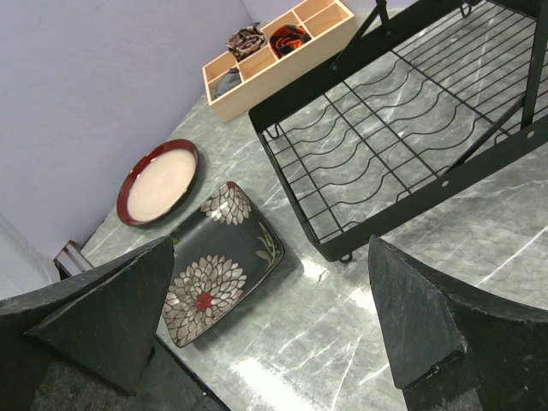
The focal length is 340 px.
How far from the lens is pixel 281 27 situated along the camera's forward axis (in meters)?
0.641

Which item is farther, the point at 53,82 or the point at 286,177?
the point at 53,82

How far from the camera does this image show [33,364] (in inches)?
2.65

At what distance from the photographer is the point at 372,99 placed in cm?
52.0

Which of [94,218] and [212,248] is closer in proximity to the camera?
[212,248]

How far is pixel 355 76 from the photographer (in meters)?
0.561

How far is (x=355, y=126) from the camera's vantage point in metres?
0.504

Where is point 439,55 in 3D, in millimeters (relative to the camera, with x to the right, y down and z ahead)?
(246, -231, 516)

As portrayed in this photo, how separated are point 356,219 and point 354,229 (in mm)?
82

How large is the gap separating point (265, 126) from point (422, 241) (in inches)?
12.36

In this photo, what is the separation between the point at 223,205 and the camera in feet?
1.758

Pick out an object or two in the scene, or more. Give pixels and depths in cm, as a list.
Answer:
- rack (373, 242): 13.9 cm
- red-rimmed plate (158, 181): 67.1 cm

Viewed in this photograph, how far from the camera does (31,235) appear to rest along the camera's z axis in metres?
0.665

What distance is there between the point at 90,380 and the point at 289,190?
0.386 m

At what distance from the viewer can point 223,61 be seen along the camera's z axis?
2.384ft

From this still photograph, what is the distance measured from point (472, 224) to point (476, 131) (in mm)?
129

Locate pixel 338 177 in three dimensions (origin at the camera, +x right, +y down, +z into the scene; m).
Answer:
(0.081, -0.037, 0.473)

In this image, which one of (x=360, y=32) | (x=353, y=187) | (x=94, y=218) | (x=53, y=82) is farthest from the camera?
(x=94, y=218)
